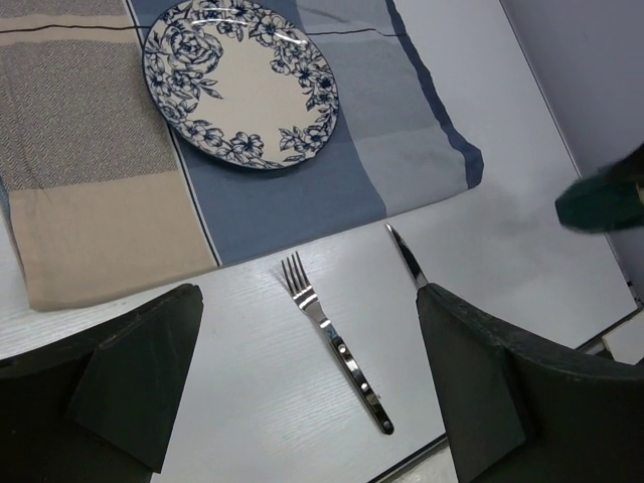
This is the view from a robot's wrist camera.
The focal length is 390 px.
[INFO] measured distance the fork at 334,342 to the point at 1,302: 28.7 centimeters.
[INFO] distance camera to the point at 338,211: 45.3 centimeters.
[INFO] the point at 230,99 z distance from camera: 42.9 centimeters.
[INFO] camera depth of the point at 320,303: 41.7 centimeters.
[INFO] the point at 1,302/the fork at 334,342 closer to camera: The point at 1,302.
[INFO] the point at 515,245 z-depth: 56.9 centimeters.
